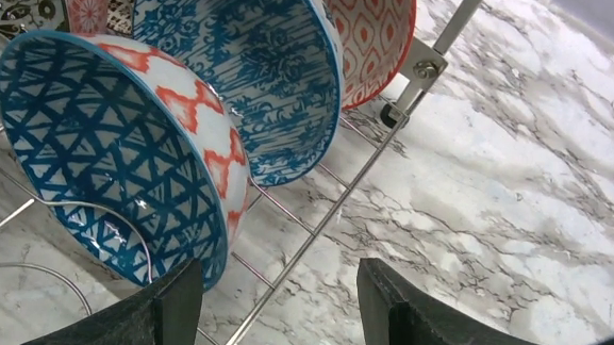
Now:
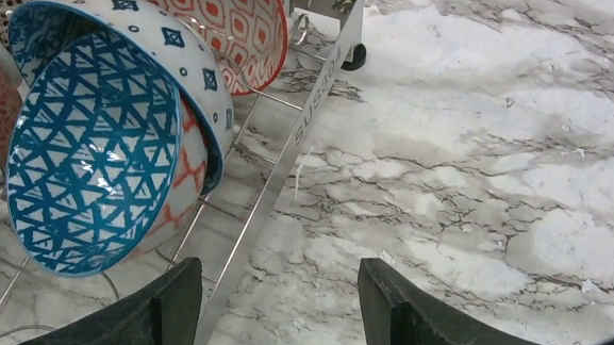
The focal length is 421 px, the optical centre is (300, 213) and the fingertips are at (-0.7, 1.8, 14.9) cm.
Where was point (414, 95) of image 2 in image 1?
[448, 166]
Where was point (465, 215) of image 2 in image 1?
[480, 281]
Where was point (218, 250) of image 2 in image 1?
[258, 255]
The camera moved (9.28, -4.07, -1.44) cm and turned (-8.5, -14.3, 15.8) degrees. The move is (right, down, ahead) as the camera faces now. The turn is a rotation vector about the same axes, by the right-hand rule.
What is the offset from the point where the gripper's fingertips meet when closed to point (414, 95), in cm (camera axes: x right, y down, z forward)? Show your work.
Same point in image 1: (448, 166)
Lens distortion: small
With the camera's turn undone = (448, 166) rotated by (8.5, 14.3, -15.8) degrees = (556, 29)
Disparity in x = 556 - 414 = 142 px
Pixels from centre = 556 - 300 = 256 px
Depth = (focal length · move right - pixels from centre · move ahead) / disparity = (421 · 9.28 - 256 · (-1.44)) / 142 = (3906.88 - (-368.64)) / 142 = 4275.52 / 142 = 30.1 cm
Right of the camera = (x - centre x) · depth / focal length = (414 - 300) · 30.1 / 421 = 8.2 cm
Down from the camera = (y - centre y) · depth / focal length = (95 - 213) · 30.1 / 421 = -8.4 cm
Offset = (right, down, depth) - fingertips = (8.2, -8.4, 30.1) - (-0.7, 1.8, 14.9) = (8.9, -10.2, 15.2) cm
Between the fingers? no
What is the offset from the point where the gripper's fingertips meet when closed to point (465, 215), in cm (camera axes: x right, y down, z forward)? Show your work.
Same point in image 1: (480, 281)
Lens distortion: small
With the camera's turn undone = (480, 281) rotated by (8.5, 14.3, -15.8) degrees = (625, 149)
Disparity in x = 625 - 465 = 160 px
Pixels from centre = 625 - 300 = 325 px
Depth = (focal length · move right - pixels from centre · move ahead) / disparity = (421 · 9.28 - 325 · (-1.44)) / 160 = (3906.88 - (-468)) / 160 = 4374.88 / 160 = 27.3 cm
Right of the camera ≈ 10.9 cm
Down from the camera ≈ 0.1 cm
Offset = (right, down, depth) - fingertips = (10.9, 0.1, 27.3) - (-0.7, 1.8, 14.9) = (11.6, -1.7, 12.4) cm
Between the fingers? no
